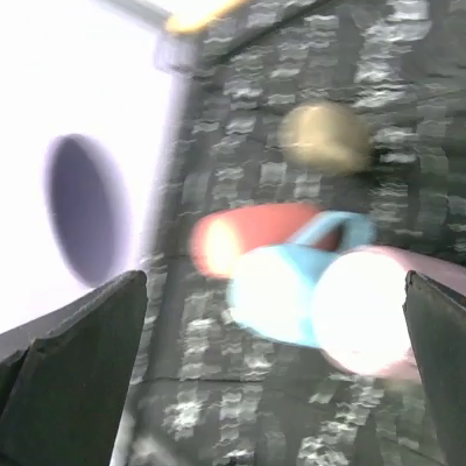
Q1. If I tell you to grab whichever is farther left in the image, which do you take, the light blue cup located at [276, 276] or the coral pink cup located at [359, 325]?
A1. The light blue cup.

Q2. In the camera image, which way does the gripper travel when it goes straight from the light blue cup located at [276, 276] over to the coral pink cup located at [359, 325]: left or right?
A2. Right.

